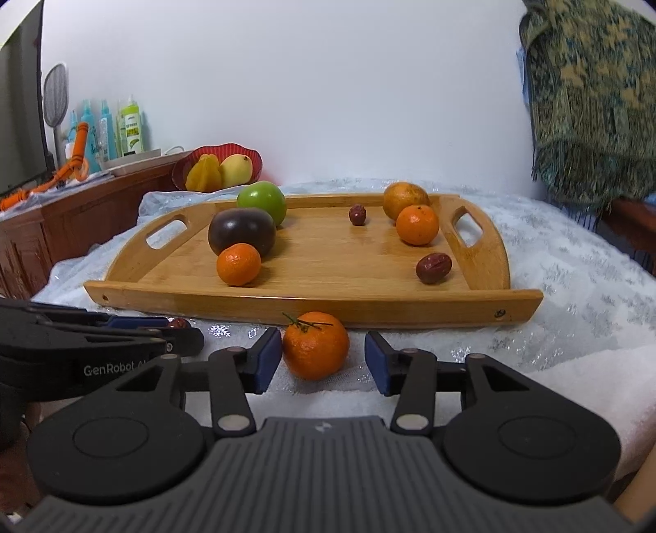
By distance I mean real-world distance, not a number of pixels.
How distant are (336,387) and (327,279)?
10.3cm

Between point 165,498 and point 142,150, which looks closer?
point 165,498

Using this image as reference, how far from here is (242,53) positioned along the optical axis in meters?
0.676

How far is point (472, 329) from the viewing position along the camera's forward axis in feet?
0.609

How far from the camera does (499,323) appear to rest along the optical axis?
0.179 meters

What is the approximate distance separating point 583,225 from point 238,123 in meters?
0.940

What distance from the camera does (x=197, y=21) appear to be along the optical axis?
2.102 ft

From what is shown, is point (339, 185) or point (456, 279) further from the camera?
point (339, 185)

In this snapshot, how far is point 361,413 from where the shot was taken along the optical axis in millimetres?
137

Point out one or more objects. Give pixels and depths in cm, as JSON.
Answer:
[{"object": "stemmed tangerine", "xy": [316, 347], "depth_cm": 14.9}]

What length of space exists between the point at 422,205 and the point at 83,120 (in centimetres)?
77.4

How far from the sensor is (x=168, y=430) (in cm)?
4.9

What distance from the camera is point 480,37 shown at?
0.548 metres

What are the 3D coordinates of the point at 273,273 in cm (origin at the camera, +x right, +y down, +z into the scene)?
(-4.5, 1.0, 26.0)

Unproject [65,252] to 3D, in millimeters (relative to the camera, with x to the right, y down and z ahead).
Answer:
(-456, -15, 393)

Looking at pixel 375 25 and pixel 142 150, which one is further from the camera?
pixel 142 150

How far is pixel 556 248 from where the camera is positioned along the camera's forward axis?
284 millimetres

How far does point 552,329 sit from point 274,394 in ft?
0.638
